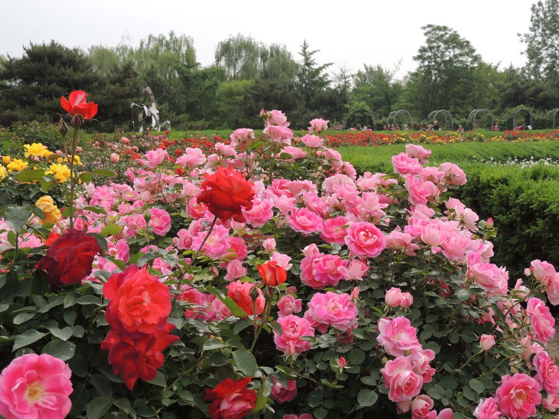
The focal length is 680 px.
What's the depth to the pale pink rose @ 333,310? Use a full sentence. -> In this image, the depth of the pale pink rose @ 333,310 is roughly 124.7 centimeters.
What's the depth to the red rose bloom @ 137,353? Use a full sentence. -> In this image, the depth of the red rose bloom @ 137,353 is roughly 92.2 centimeters.
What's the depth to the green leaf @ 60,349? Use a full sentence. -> In this image, the depth of the green leaf @ 60,349 is roughly 90.7 centimeters.
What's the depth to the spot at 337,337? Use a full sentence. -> In this image, the depth of the spot at 337,337 is roughly 128.9 centimeters.
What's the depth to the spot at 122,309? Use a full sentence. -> In this image, the depth of the spot at 122,309 is roughly 89.3 centimeters.
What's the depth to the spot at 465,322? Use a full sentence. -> In this image, the depth of the spot at 465,322 is roughly 139.3 centimeters.
